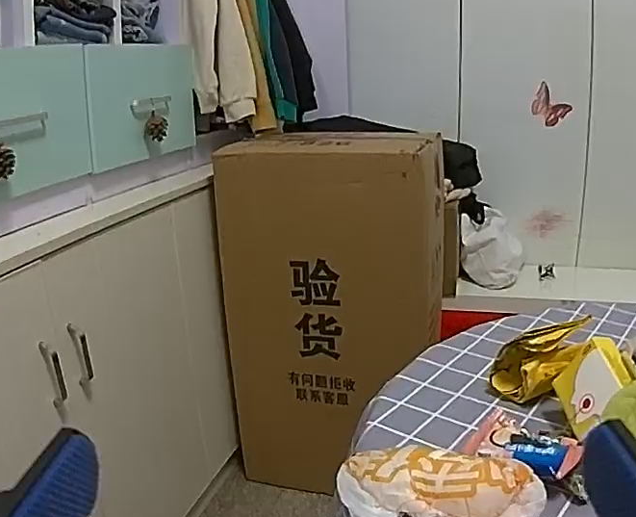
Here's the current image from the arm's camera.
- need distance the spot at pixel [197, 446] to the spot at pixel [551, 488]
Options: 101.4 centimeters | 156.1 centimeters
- 101.4 centimeters
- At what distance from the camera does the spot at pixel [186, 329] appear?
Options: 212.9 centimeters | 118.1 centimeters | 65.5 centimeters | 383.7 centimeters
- 118.1 centimeters
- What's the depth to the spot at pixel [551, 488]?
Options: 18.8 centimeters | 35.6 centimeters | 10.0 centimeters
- 35.6 centimeters
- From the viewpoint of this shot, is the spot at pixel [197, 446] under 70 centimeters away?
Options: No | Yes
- No
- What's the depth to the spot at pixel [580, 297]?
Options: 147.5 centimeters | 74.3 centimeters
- 147.5 centimeters
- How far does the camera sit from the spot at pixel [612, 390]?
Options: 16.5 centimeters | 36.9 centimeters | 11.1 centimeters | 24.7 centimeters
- 36.9 centimeters
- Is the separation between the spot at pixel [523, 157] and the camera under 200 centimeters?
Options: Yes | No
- Yes
